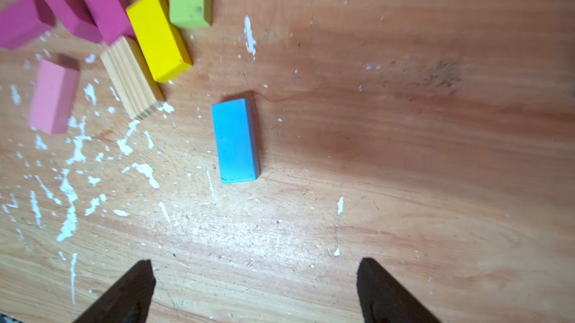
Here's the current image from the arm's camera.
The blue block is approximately three centimetres in width.
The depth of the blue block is eighteen centimetres.
